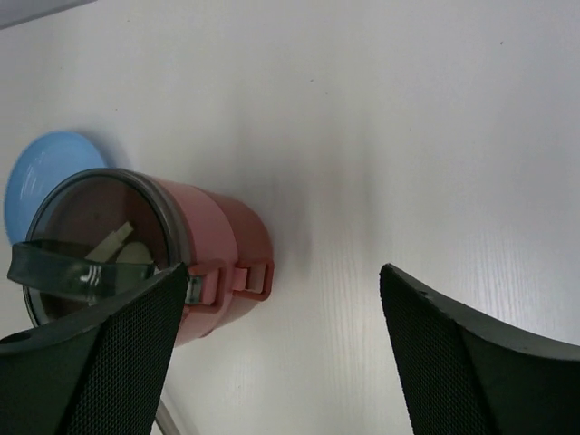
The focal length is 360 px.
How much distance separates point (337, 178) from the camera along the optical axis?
373 millimetres

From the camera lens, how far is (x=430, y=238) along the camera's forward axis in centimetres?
33.9

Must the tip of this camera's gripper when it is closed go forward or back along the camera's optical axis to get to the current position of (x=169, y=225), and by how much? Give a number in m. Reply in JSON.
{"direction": "forward", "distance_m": 0.081}

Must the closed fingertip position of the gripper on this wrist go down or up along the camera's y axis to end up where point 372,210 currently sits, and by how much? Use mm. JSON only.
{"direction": "up", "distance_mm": 30}

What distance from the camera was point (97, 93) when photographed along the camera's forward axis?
0.494m

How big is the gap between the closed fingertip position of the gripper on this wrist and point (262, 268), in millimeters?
158

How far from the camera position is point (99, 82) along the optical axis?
0.494m

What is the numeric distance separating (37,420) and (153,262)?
18.1 cm

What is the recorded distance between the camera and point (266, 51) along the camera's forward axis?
40.9 centimetres

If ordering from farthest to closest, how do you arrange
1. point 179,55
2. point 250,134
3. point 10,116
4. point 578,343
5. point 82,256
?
point 10,116
point 179,55
point 250,134
point 578,343
point 82,256

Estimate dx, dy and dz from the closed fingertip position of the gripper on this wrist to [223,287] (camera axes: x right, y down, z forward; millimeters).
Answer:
(-45, 29, 110)

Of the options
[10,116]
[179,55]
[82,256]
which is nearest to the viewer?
[82,256]

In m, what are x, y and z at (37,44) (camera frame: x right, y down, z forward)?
(-0.389, -0.271, 0.541)

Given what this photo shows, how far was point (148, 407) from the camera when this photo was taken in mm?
109

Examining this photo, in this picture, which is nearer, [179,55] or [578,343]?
[578,343]

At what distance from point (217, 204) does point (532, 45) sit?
319 mm

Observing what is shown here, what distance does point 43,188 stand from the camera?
509 mm

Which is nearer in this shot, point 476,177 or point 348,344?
point 476,177

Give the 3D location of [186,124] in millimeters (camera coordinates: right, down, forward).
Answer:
(-129, -119, 440)

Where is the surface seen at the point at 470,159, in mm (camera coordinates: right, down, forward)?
(170, -58, 332)

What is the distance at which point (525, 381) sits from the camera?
5.9 cm

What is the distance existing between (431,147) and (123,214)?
11.03 inches

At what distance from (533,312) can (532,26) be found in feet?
0.847

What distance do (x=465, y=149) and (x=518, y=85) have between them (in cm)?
7.3

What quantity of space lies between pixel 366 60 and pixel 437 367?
1.139 ft

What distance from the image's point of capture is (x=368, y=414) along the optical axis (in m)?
0.348

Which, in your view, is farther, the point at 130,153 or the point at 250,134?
the point at 130,153
